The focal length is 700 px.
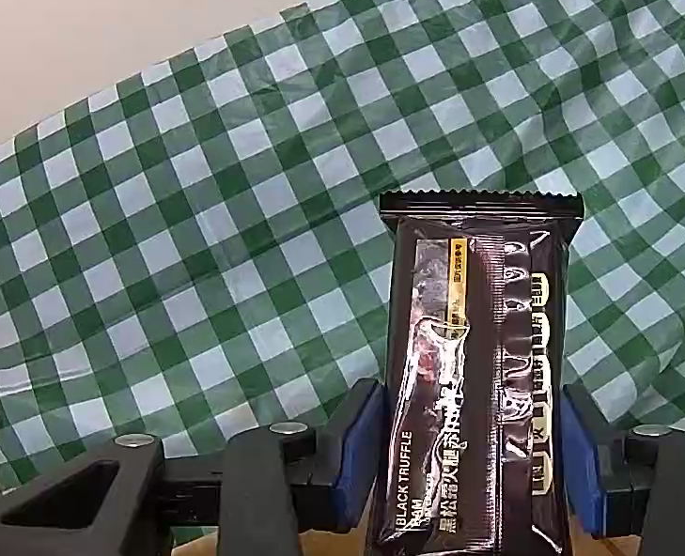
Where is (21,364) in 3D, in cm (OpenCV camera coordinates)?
(-30.8, 8.4, 61.7)

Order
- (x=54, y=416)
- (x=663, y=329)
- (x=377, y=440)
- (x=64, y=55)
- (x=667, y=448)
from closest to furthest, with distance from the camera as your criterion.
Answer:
1. (x=667, y=448)
2. (x=377, y=440)
3. (x=663, y=329)
4. (x=54, y=416)
5. (x=64, y=55)

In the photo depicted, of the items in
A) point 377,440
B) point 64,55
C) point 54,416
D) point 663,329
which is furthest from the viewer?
point 64,55

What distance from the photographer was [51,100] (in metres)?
0.758

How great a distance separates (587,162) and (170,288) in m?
0.414

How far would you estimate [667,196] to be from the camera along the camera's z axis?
0.609m

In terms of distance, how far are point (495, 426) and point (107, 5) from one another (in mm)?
773

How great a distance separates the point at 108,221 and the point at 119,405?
0.170 metres

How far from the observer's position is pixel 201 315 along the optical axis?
640mm

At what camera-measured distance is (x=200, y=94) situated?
2.145 ft

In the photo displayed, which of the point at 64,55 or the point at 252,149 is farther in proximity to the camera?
the point at 64,55

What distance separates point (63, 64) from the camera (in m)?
0.753

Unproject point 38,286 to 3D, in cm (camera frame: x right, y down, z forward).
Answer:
(-29.7, 1.2, 63.9)

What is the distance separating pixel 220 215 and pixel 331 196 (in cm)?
10.4

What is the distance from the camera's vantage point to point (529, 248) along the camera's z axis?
150 millimetres

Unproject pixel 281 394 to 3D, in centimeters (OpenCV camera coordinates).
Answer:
(-5.6, 10.4, 62.1)

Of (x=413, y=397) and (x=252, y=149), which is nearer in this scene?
(x=413, y=397)

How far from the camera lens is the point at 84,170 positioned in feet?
2.119

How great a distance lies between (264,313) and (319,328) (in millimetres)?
53

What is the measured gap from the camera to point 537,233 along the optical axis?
0.500ft

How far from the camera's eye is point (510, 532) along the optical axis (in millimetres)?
116

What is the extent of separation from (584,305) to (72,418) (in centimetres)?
46.9

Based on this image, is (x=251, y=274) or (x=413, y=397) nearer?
(x=413, y=397)
